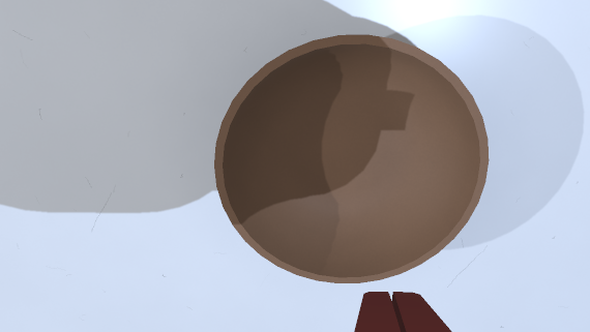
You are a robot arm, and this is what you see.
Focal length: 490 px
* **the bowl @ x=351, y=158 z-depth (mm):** 196
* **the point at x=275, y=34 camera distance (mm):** 181
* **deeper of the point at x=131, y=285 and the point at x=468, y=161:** point at x=131, y=285
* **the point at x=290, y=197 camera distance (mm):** 201
